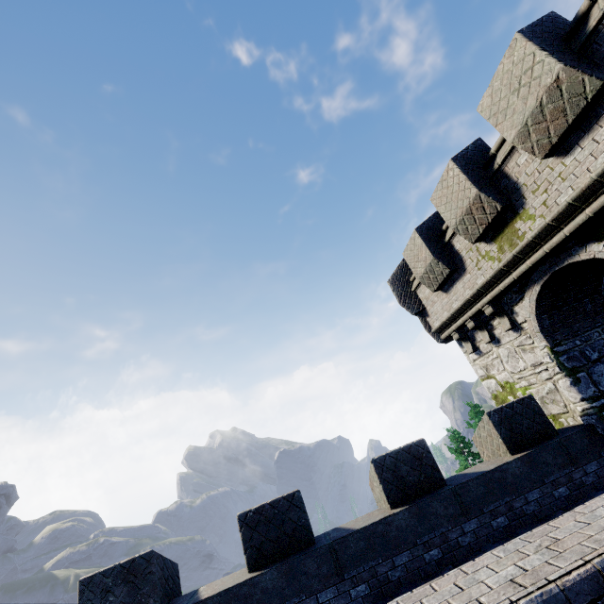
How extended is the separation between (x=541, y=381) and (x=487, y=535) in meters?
4.26

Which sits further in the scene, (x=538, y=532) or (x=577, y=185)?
(x=577, y=185)

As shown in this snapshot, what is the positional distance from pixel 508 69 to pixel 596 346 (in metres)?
6.66

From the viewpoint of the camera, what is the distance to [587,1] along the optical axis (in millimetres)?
4676

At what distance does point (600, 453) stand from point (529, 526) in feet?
7.93

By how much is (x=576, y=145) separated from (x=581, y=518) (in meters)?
5.81

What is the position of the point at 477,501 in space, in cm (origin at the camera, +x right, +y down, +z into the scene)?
(351, 400, 605)

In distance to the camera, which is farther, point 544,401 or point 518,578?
point 544,401

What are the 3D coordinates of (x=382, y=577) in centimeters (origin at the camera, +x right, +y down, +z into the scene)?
(147, 500, 549)

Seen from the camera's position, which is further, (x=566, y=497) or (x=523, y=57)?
(x=566, y=497)

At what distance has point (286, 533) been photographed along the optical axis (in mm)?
5977

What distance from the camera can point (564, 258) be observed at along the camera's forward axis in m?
6.46

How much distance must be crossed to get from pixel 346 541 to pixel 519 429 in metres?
4.62

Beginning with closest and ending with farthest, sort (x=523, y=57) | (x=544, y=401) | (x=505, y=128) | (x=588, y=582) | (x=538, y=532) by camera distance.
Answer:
1. (x=588, y=582)
2. (x=538, y=532)
3. (x=523, y=57)
4. (x=505, y=128)
5. (x=544, y=401)

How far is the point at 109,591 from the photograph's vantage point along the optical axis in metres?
5.53

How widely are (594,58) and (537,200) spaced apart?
2.31m

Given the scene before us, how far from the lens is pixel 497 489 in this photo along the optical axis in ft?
20.2

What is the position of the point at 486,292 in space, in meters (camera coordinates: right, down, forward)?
(5.14, -0.28, 8.41)

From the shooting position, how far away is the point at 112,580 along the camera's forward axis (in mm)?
5602

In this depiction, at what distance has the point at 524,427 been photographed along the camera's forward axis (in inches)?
275

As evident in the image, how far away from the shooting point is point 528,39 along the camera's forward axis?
5148 mm

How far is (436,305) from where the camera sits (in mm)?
10672

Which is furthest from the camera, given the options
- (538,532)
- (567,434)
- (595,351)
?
(595,351)
